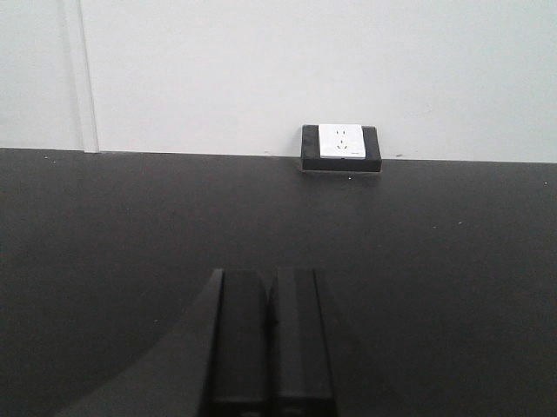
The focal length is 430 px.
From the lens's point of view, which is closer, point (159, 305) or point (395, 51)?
point (159, 305)

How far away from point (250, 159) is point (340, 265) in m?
0.421

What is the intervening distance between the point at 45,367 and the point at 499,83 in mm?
860

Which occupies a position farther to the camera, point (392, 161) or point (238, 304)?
point (392, 161)

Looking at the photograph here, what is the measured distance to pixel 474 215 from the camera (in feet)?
2.104

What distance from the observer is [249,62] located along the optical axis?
32.60 inches

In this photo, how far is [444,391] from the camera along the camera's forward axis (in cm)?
33.2

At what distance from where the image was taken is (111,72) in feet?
2.761

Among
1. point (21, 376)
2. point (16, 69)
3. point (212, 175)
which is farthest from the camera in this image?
point (16, 69)

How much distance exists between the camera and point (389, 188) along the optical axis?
73.5 centimetres

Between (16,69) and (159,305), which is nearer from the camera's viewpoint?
(159,305)

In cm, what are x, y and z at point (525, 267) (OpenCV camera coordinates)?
(29.7, 8.9, 50.6)

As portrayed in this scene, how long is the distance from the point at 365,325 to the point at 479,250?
0.744 ft

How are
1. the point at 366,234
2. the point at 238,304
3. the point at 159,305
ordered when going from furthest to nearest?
the point at 366,234 → the point at 159,305 → the point at 238,304

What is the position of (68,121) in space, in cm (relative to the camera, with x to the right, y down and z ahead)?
(-41.0, -14.2, 88.2)

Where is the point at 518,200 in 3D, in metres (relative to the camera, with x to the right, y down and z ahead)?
(0.399, 0.015, 0.698)

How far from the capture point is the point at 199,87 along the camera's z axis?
33.41 inches

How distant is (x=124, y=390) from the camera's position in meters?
0.069

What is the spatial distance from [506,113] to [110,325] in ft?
2.657

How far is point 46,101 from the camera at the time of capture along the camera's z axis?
2.840 feet

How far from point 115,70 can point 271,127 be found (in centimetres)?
32.2

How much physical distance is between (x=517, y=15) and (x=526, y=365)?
0.669 metres

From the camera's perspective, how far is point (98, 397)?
0.218 feet
